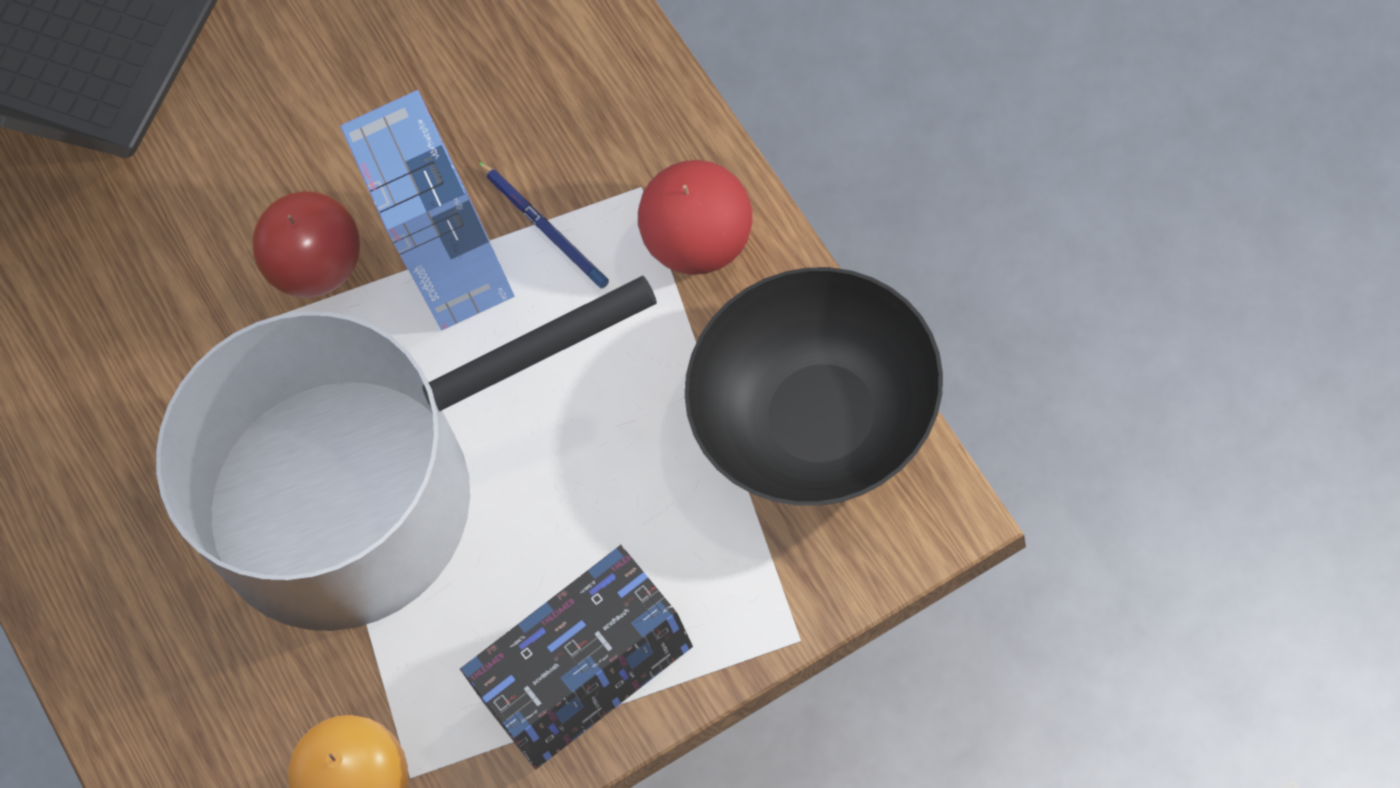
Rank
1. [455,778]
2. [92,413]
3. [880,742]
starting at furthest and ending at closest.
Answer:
1. [880,742]
2. [92,413]
3. [455,778]

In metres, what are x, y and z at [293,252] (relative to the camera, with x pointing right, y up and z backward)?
(-0.295, 0.103, -2.215)

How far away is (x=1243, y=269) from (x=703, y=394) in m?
1.053

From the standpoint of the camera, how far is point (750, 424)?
2174 millimetres

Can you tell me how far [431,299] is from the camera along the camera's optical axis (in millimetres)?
2201

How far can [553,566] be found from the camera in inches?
85.04

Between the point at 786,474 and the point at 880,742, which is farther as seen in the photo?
the point at 880,742

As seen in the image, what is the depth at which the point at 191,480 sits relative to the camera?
2173 millimetres

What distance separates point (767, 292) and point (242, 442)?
40.2cm

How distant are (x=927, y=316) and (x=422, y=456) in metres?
0.984

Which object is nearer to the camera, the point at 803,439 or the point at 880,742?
the point at 803,439

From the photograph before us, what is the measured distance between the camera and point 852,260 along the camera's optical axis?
311.9 centimetres

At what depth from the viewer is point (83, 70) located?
237.1 cm

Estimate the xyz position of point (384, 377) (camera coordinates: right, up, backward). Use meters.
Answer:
(-0.229, 0.012, -2.213)

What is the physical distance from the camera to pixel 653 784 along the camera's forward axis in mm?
2928

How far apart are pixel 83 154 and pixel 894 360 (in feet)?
2.174

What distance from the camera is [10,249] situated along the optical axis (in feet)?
7.652
